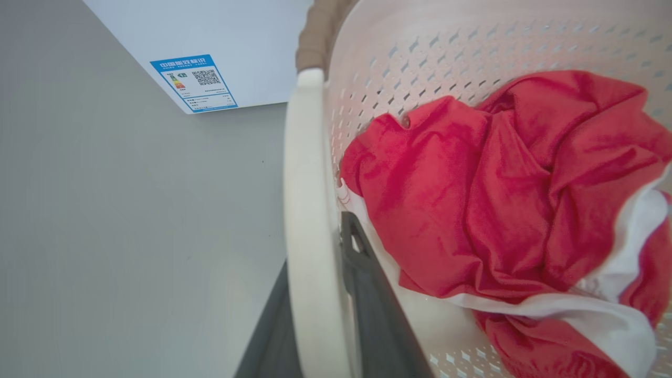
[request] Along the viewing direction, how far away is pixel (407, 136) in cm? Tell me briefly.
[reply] The range from the camera to pixel (407, 136) is 19.0 centimeters.
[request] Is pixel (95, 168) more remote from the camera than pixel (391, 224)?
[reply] yes
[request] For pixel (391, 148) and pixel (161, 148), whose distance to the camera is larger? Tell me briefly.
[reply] Of pixel (391, 148) and pixel (161, 148), the more remote from the camera is pixel (161, 148).
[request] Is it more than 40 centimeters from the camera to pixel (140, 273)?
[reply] no
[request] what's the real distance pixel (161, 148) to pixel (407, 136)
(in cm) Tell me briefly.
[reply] As the crow flies, pixel (161, 148) to pixel (407, 136) is 22.0 centimeters.
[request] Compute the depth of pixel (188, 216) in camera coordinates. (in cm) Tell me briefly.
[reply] In this image, the depth of pixel (188, 216) is roughly 23.1 centimeters.
